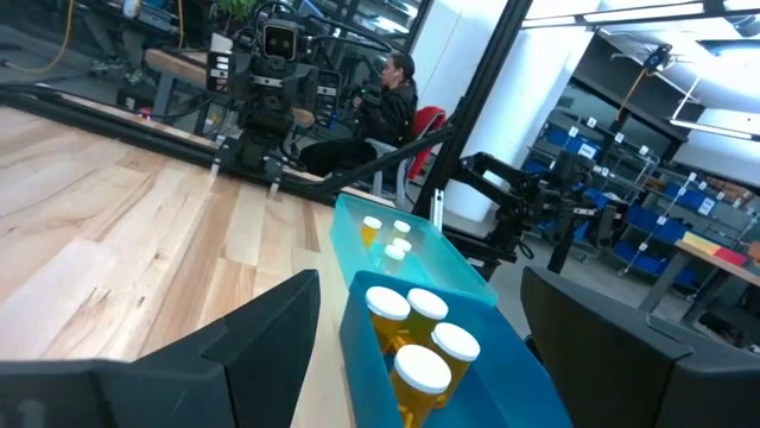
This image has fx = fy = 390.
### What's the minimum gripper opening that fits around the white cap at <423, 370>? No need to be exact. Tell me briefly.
The breadth of the white cap at <423, 370> is about 4 centimetres.

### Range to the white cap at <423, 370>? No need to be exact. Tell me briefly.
The white cap at <423, 370> has a depth from the camera of 29 centimetres.

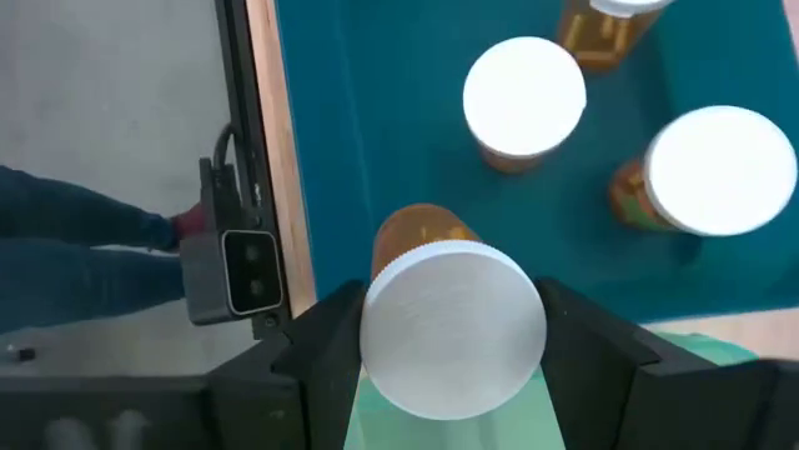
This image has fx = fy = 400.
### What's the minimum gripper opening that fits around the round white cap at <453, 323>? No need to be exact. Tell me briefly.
The breadth of the round white cap at <453, 323> is about 4 centimetres.

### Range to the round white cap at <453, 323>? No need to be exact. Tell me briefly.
The round white cap at <453, 323> has a depth from the camera of 9 centimetres.

